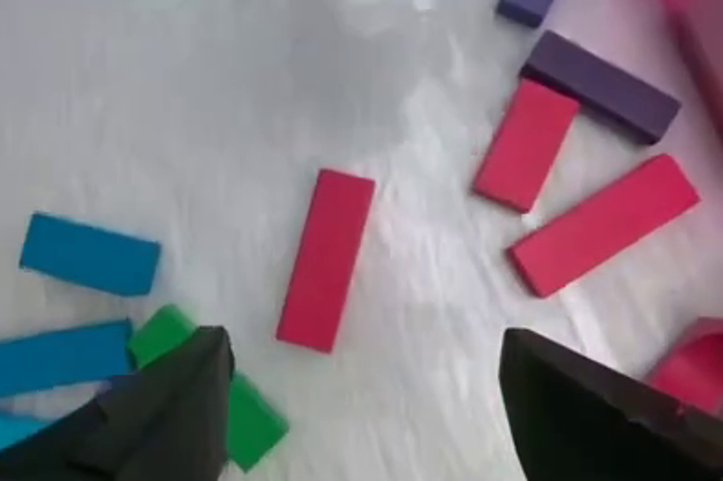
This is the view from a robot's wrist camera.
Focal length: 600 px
To carry something from the green block located at (167, 330) over to the red block located at (343, 194), which direction in the camera image does the arm travel, left or right? -> Right.
A curtain drawn sideways across the camera's view hides the green block located at (167, 330) sooner than the red block located at (343, 194). Was it drawn from the left or right? -> Left.
